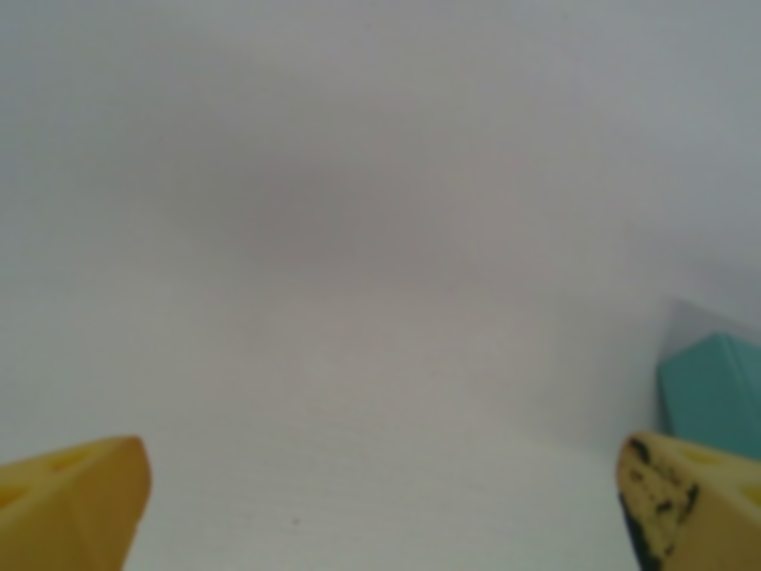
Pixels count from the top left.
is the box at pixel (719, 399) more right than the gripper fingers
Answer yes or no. yes
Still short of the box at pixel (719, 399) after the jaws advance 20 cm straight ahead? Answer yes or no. no
